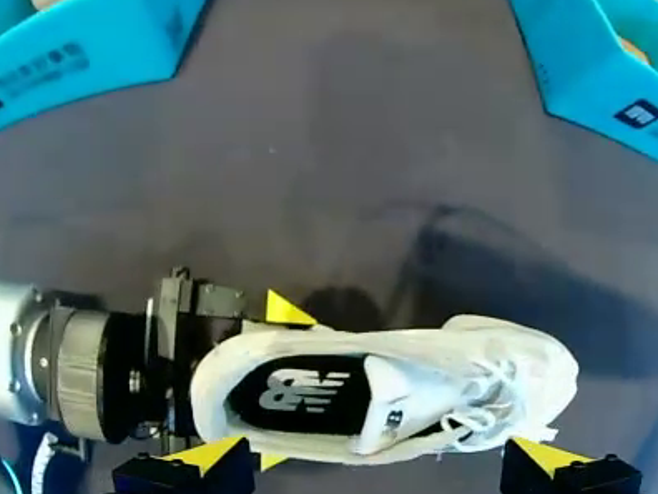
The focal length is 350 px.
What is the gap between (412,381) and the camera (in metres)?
0.17

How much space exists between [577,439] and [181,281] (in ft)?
1.30

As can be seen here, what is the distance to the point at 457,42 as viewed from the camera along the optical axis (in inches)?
13.63

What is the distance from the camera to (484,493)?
240 millimetres

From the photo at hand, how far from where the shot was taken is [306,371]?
0.728 feet

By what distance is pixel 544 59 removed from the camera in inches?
12.80

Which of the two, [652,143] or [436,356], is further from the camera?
[652,143]

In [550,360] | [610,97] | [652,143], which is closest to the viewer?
[550,360]

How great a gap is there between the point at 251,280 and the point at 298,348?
0.10 metres

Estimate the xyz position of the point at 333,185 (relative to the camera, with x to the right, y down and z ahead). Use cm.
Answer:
(0.3, -5.2, 29.3)

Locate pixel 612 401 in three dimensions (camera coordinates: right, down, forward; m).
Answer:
(0.315, 0.160, 0.266)

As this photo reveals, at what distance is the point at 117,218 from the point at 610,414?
54.8 centimetres

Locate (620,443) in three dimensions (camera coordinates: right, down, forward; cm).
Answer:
(34.4, 21.8, 25.7)

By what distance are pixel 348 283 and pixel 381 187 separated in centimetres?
8.8

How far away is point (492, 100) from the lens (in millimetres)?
330

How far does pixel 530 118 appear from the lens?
1.082ft

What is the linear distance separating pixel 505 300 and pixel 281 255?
19.9 centimetres

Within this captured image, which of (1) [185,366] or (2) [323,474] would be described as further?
(2) [323,474]

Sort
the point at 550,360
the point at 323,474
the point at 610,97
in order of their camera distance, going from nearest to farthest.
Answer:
the point at 550,360, the point at 323,474, the point at 610,97

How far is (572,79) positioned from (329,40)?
0.26m

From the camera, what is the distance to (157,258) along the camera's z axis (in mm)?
270

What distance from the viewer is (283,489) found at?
234mm

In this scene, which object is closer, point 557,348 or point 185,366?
point 185,366
